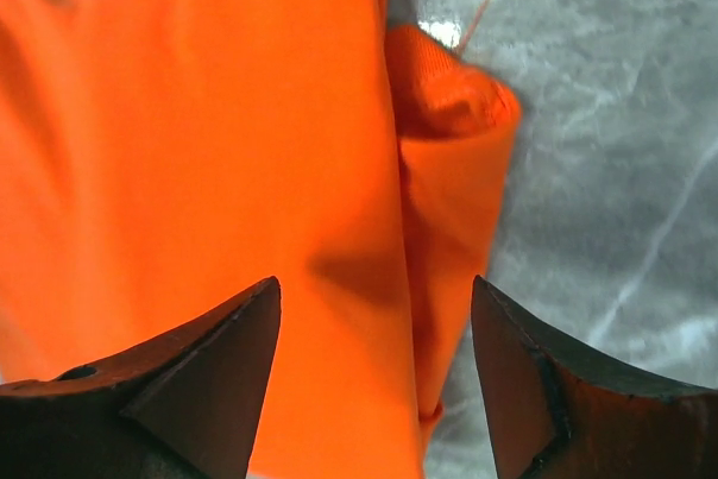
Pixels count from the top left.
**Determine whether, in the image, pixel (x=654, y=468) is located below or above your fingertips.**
below

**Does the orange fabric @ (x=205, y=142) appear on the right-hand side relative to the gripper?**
nope

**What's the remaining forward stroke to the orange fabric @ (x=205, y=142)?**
about 2.1 in

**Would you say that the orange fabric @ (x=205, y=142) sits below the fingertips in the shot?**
nope

